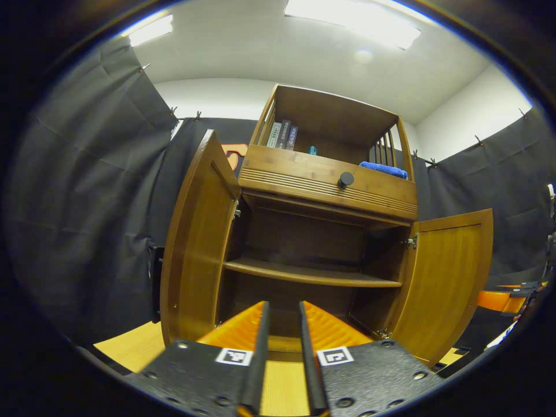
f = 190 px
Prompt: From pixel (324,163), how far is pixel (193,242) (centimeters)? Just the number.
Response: 41.2

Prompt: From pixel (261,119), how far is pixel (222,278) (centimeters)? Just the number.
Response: 56.4

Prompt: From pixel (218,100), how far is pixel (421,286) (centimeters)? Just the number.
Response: 247.9

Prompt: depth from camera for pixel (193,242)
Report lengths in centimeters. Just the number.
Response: 23.0

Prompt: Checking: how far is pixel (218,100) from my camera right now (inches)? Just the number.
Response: 69.8

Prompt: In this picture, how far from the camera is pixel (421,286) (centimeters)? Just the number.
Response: 34.6

